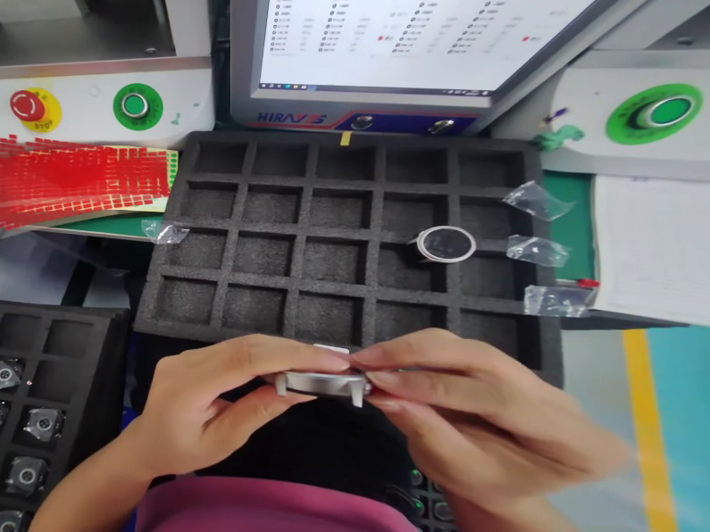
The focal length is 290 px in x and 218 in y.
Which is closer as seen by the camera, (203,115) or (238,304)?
(238,304)

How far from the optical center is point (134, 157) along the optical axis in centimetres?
27.1

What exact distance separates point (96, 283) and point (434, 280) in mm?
958

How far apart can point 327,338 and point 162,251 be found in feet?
0.646

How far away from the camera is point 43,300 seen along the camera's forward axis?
0.520 metres

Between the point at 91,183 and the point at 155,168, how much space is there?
80 millimetres

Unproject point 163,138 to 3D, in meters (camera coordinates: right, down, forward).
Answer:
(-0.201, -0.202, 0.285)

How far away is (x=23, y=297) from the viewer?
453 mm

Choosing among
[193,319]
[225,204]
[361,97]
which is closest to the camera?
[193,319]

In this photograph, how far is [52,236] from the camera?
0.412m

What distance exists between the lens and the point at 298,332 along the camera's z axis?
28.6 centimetres

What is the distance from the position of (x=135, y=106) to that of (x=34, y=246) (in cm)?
58.6

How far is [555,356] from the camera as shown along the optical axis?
1.128 ft

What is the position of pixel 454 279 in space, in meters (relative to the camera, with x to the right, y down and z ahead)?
(0.077, 0.017, 0.332)

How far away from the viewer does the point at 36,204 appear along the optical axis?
0.697 feet

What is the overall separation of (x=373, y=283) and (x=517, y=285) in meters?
0.136

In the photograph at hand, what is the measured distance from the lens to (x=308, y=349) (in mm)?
123

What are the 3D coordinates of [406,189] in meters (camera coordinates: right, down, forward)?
(0.043, -0.100, 0.351)

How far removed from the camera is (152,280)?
0.227 meters

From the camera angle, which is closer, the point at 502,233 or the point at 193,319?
the point at 193,319

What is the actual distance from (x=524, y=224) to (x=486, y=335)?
15.3cm

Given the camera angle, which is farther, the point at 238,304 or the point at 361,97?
the point at 361,97

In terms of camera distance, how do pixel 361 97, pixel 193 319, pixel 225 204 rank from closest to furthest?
pixel 193 319 → pixel 225 204 → pixel 361 97
